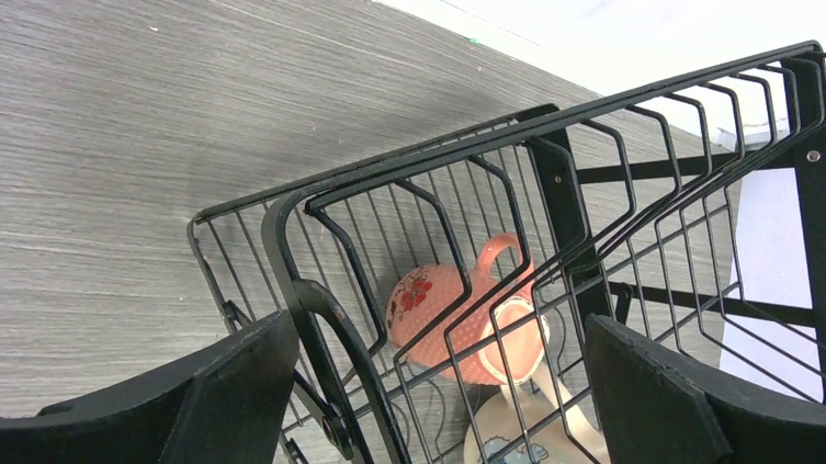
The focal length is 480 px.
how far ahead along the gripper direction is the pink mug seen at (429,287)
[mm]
120 millimetres or so.

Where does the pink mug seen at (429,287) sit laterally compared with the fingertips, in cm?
Best guess: 1.2 centimetres left.

